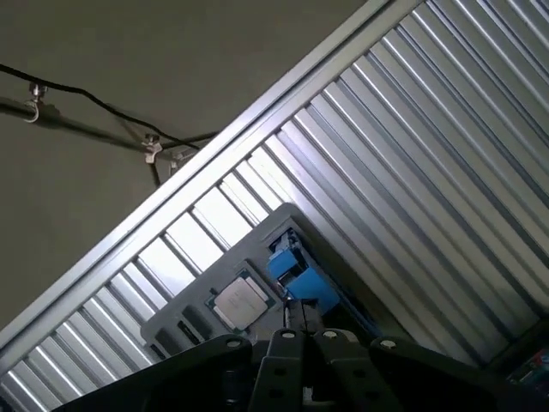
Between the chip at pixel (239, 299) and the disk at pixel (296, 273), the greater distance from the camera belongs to the chip.
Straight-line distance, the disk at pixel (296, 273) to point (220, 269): 15.6 centimeters.
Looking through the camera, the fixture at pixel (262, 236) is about 34.0 centimeters away.
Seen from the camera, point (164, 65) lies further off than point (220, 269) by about 76.3 centimeters.
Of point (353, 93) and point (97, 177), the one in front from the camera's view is point (353, 93).
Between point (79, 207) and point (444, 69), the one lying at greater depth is point (79, 207).
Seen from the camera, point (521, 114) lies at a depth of 33.8 centimeters.
